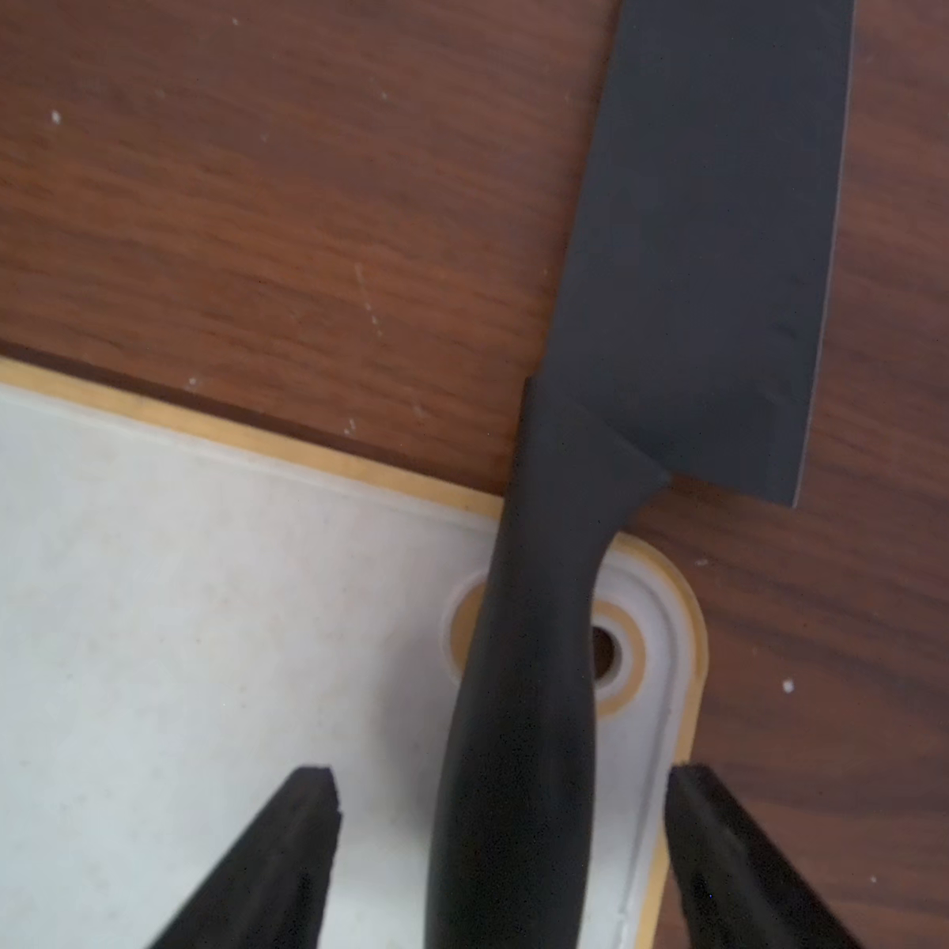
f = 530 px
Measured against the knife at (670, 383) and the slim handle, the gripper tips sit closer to the slim handle.
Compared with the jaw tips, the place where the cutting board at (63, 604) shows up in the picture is higher.
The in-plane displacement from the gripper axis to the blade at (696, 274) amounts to 0.054 m right and 0.070 m up.
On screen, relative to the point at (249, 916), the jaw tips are higher.
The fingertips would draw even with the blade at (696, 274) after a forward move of 0.079 m.
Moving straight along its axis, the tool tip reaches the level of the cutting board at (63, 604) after 0.025 m.
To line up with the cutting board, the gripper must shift left.
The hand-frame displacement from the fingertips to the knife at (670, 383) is 0.047 m right, 0.048 m up and 0.065 m forward.
